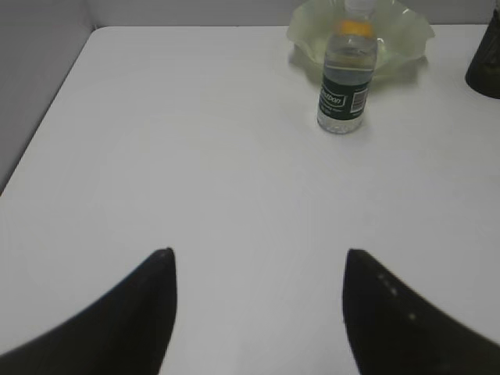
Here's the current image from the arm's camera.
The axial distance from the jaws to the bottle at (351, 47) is 34.1 cm.
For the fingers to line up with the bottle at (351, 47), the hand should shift 10.6 cm right.
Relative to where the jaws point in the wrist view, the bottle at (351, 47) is 5.0 cm up.
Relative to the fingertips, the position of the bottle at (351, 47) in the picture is higher.
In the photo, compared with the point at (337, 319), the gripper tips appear higher.
